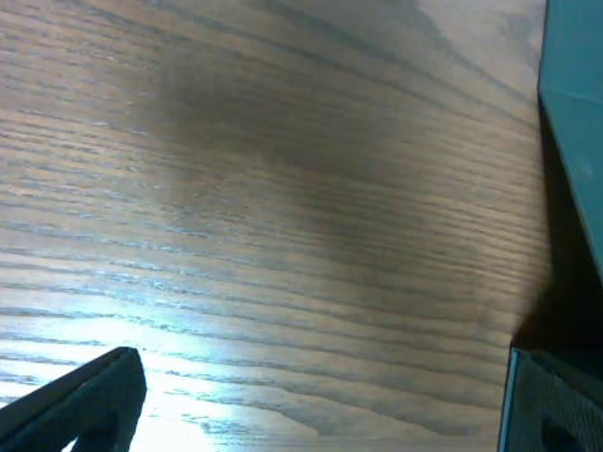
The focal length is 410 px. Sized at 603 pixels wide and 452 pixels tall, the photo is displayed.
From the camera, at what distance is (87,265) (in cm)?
19.6

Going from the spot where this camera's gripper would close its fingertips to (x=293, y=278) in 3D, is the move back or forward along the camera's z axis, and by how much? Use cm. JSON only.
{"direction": "forward", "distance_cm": 12.2}

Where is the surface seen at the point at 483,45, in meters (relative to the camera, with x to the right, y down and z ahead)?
(0.110, -0.110, 0.240)

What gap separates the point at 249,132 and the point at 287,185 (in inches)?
1.30

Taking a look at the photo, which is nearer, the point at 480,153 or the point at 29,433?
the point at 29,433

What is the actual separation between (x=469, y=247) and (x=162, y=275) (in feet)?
0.57

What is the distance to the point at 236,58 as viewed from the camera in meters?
0.21

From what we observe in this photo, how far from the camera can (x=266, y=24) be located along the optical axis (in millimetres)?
211

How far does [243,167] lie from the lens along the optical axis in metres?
0.21

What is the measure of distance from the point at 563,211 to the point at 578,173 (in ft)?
0.14

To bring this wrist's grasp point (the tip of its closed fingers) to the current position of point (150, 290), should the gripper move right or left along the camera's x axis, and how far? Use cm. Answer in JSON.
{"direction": "left", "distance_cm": 7.8}

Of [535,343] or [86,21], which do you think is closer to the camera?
[86,21]

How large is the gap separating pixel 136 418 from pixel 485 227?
0.21m

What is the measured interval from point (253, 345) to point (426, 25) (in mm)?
204

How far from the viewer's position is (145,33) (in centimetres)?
19.9

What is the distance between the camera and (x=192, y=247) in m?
0.21

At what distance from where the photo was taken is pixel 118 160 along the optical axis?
198 millimetres

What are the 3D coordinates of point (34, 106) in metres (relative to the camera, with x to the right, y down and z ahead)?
(-0.120, -0.054, 0.190)

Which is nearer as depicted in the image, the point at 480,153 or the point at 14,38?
the point at 14,38

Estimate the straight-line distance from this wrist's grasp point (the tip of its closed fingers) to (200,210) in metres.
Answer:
0.13

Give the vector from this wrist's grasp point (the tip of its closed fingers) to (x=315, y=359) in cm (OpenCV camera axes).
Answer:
(0.3, 3.9, 12.6)

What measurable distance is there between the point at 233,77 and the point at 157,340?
136 mm

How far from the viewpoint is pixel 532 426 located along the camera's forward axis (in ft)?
0.28

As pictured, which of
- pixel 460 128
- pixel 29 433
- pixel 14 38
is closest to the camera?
pixel 29 433

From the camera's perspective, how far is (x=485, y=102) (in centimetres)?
24.1

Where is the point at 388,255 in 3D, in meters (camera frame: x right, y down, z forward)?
(0.050, 0.017, 0.229)

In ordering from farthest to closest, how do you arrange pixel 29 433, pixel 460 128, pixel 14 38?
pixel 460 128, pixel 14 38, pixel 29 433
